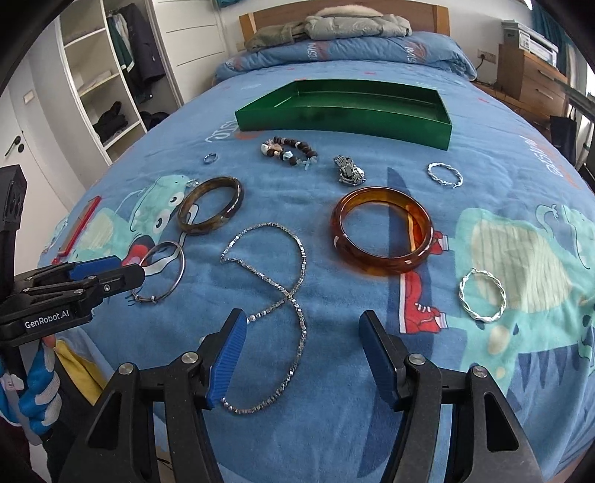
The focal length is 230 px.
- Estimate how far from the lens the metal brooch at <348, 173> is. (Unit: millimetres) Leave out the unit.
= 191
- Checking: how far is the empty green tray at <444, 128> from the metal brooch at <348, 173>? (Unit: millimetres) Leave out the unit.
= 138
- How far away from the viewer does the empty green tray at <444, 128> sit? (Unit: millimetres) Leave out the unit.
= 192
- Please compare the point at <426, 237> and the point at <387, 184> and say which is nearer to the camera.
= point at <426, 237>
